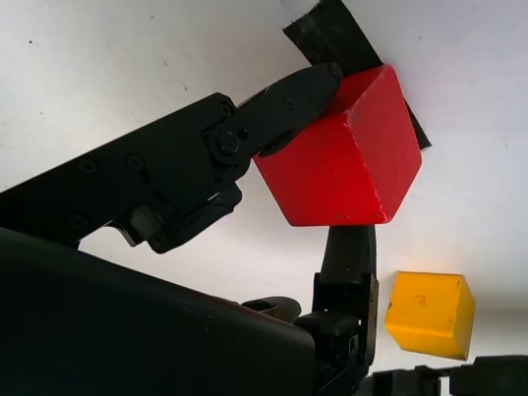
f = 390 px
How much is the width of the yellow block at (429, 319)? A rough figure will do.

6 cm

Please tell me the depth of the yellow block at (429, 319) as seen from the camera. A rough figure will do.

26 cm

